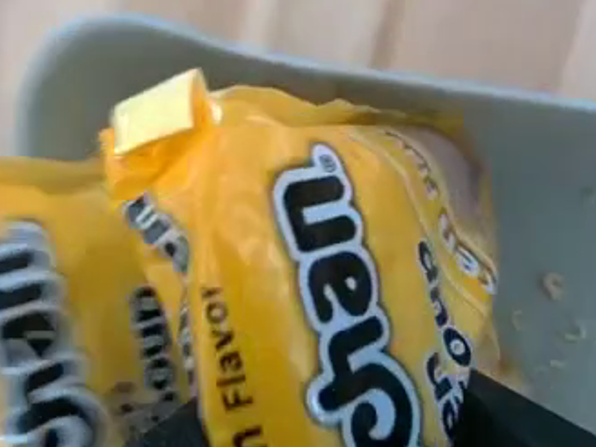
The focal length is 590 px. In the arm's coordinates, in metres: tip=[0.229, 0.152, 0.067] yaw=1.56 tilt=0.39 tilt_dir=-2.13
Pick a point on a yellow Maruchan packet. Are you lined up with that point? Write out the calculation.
Yellow Maruchan packet: pixel (326, 318)
Where the gripper would land: (348, 388)
Offset right in the image ≈ 0.004 m
Offset up in the image ≈ 0.019 m
Image right, in the arm's axes = (cos(yaw), sin(yaw)) = (cos(1.56), sin(1.56)) = (0.011, 1.000)
Image up, in the arm's axes = (-sin(yaw), cos(yaw)) = (-1.000, 0.011)
Move = offset right × image right + offset up × image up = 0.004 × (0.011, 1.000) + 0.019 × (-1.000, 0.011) = (-0.019, 0.004) m
Goal = tip + move = (0.229, 0.152) + (-0.019, 0.004) = (0.210, 0.156) m
Distance to move = √((-0.019)² + 0.004²) = 0.019 m
Lined up (within 0.02 m)? 0.019 < 0.02, so yes
